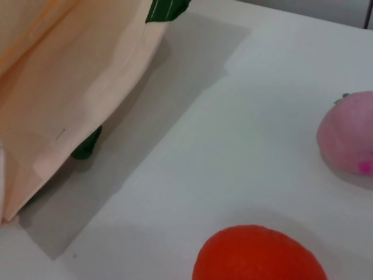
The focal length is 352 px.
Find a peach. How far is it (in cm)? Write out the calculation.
Pixel: (349, 139)
Edges: (344, 97), (344, 171)
Span in pixels = 171 − 97 = 74 px
Physical span ≈ 5.7 cm
Distance = focal length × physical span / span in pixels = 352 × 5.7 / 74 = 27.1 cm
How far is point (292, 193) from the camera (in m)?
0.284
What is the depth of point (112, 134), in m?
0.356
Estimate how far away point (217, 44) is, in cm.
40.3
